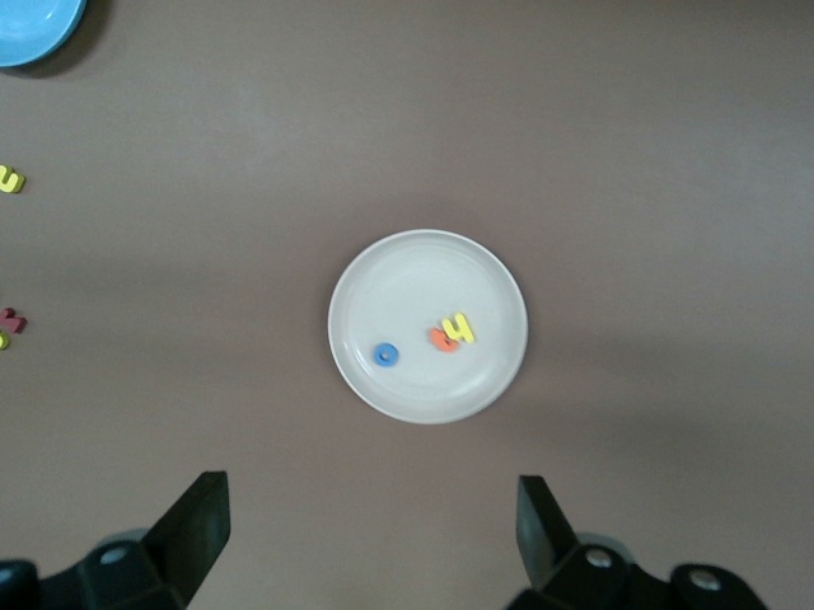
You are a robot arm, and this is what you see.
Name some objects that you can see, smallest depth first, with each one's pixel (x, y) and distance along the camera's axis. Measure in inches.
yellow plastic letter: [462, 331], 19.8 in
orange plastic letter: [438, 337], 20.0 in
white plate: [384, 305], 20.1 in
yellow plastic letter: [10, 182], 20.4 in

